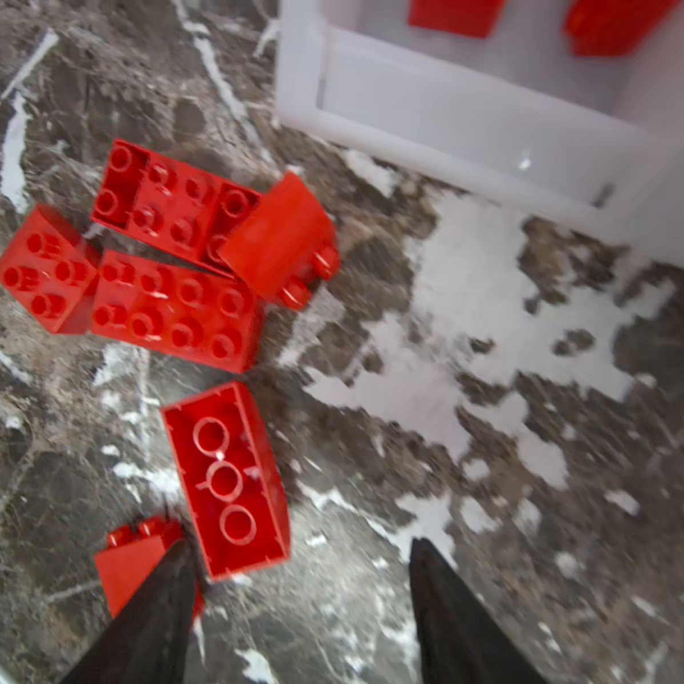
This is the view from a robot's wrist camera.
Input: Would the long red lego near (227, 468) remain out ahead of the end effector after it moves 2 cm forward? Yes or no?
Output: yes
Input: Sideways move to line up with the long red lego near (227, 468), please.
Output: left 1.1 in
